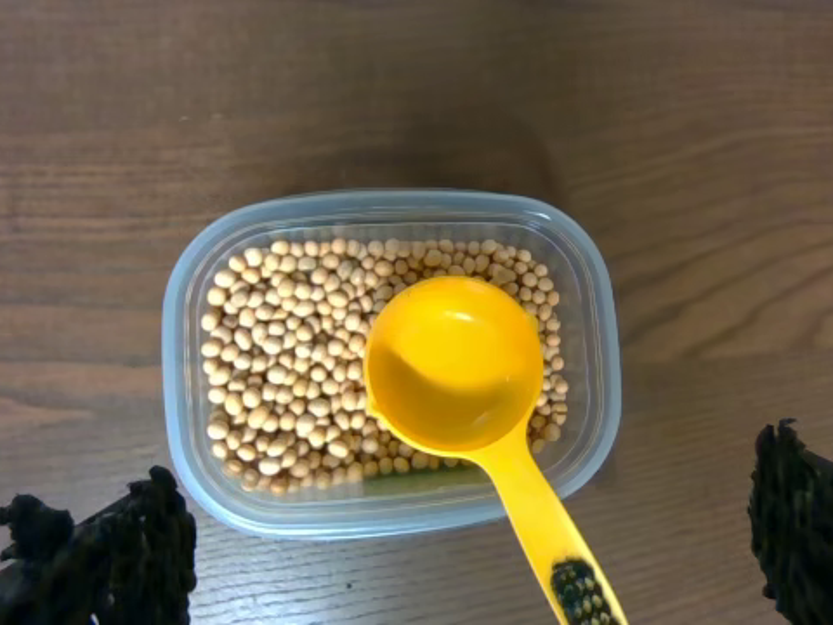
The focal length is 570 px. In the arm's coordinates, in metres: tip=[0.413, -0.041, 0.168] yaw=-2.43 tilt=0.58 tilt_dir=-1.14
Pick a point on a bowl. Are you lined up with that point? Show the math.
Bowl: pixel (419, 502)
Spot straight below the gripper: (393, 438)
Error right in the picture: about 0.008 m
Error up in the picture: about -0.021 m
Picture right, in the arm's axes = (cos(yaw), sin(yaw)) = (cos(-2.43), sin(-2.43)) = (-0.757, -0.653)
Picture up, in the arm's axes = (-sin(yaw), cos(yaw)) = (0.653, -0.757)
Move = error right * picture right + error up * picture up = 0.008 * (-0.757, -0.653) + (-0.021) * (0.653, -0.757) = (-0.020, 0.011) m
Target = tip + move = (0.413, -0.041) + (-0.020, 0.011) = (0.393, -0.030) m
Distance to move = sqrt((-0.020)^2 + 0.011^2) = 0.023 m
Lined up (within 0.02 m)? 0.023 >= 0.02, so no
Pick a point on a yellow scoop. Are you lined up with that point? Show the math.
Yellow scoop: pixel (453, 346)
Spot straight below the gripper: (393, 438)
Error right in the picture: about 0.020 m
Error up in the picture: about 0.036 m
Picture right, in the arm's axes = (cos(yaw), sin(yaw)) = (cos(-2.43), sin(-2.43)) = (-0.757, -0.653)
Picture up, in the arm's axes = (-sin(yaw), cos(yaw)) = (0.653, -0.757)
Move = error right * picture right + error up * picture up = 0.020 * (-0.757, -0.653) + 0.036 * (0.653, -0.757) = (0.008, -0.040) m
Target = tip + move = (0.413, -0.041) + (0.008, -0.040) = (0.421, -0.081) m
Distance to move = sqrt(0.008^2 + (-0.040)^2) = 0.041 m
Lined up (within 0.02 m)? 0.041 >= 0.02, so no
